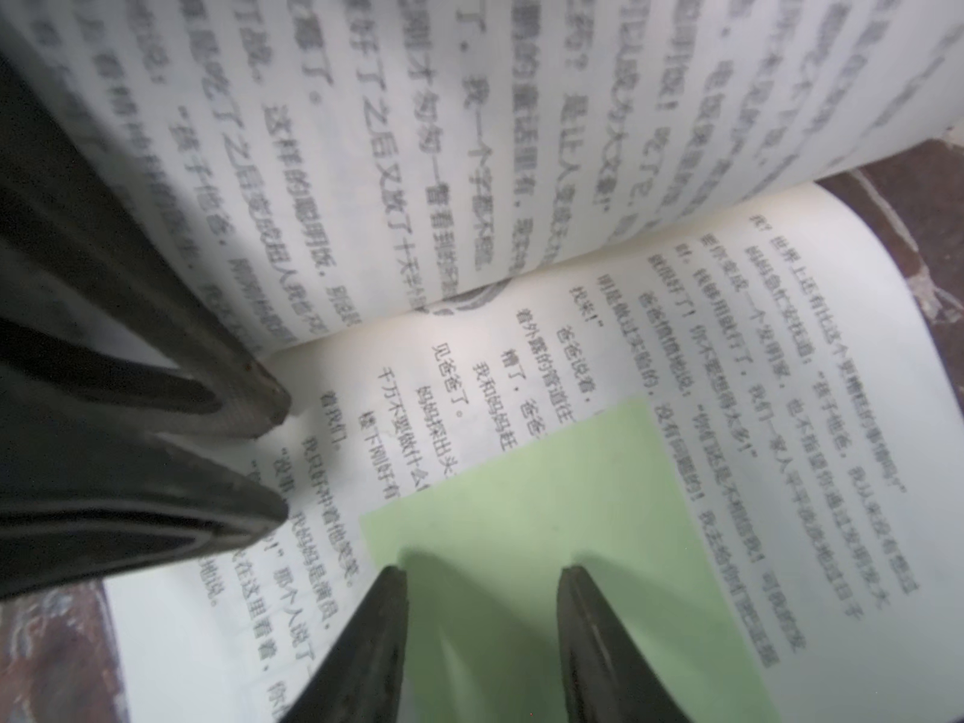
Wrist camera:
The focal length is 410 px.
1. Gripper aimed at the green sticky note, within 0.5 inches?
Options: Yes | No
No
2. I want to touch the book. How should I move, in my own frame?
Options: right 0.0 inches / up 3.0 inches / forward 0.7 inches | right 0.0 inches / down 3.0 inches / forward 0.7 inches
right 0.0 inches / up 3.0 inches / forward 0.7 inches
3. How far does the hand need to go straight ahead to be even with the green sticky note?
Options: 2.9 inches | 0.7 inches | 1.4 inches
0.7 inches
